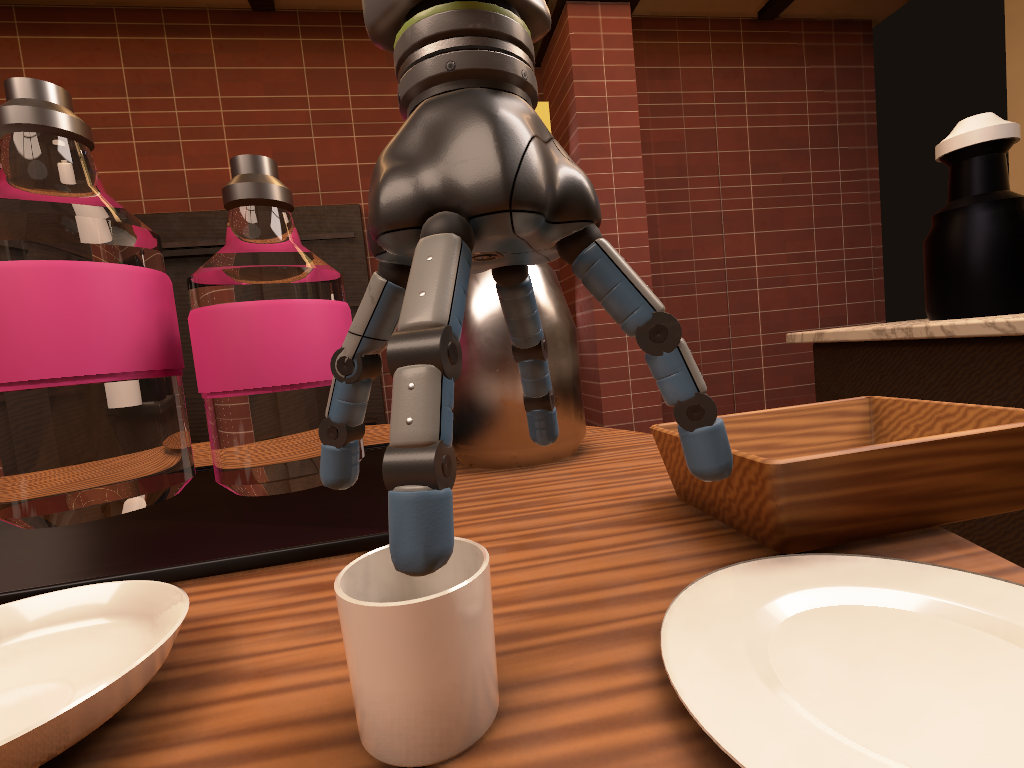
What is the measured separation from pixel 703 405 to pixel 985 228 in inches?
93.78

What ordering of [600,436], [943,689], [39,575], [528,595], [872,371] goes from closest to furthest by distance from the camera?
[943,689] < [528,595] < [39,575] < [600,436] < [872,371]

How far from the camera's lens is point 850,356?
2.06 meters

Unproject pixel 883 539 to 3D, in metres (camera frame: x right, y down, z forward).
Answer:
(0.327, 0.137, 0.436)

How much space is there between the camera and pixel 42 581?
51.4cm

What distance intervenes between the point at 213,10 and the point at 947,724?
393.8 centimetres

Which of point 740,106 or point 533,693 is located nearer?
point 533,693

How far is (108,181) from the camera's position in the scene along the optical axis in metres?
2.77

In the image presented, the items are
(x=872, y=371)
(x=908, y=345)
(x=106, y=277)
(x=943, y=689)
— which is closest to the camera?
(x=943, y=689)

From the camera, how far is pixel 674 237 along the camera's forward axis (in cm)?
338.7

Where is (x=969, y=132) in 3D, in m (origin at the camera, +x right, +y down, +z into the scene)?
(1.700, -0.935, 1.842)

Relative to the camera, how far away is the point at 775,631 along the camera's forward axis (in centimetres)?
31.3

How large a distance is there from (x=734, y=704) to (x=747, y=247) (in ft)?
12.35

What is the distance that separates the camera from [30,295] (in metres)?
0.67

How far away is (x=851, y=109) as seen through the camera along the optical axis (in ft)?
11.73

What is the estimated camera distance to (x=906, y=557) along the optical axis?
0.40 meters

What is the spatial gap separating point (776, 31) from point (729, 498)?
4.24m

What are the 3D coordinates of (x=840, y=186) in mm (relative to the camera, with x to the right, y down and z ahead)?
(2382, -1432, 3594)

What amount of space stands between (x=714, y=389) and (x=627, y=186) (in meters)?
1.59

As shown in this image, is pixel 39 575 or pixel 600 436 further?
pixel 600 436

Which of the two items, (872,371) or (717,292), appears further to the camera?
(717,292)

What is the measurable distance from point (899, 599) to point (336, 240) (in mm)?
3055

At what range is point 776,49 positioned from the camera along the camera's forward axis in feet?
11.31
